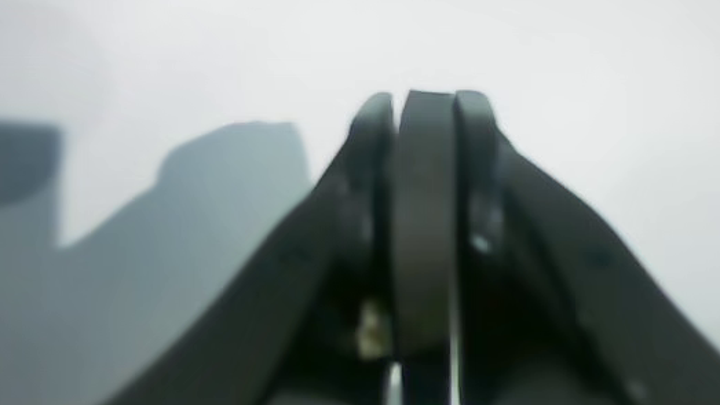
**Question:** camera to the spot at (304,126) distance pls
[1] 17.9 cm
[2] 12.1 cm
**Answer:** [1]

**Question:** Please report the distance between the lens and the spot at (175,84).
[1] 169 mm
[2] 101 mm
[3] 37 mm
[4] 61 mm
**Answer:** [1]

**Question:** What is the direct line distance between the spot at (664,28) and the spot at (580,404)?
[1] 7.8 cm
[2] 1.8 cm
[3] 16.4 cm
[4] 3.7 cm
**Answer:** [3]

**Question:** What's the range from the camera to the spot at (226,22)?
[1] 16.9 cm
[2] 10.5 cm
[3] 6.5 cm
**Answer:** [1]

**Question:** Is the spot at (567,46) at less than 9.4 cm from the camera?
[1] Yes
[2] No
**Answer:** [2]

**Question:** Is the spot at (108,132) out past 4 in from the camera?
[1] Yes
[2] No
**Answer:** [1]

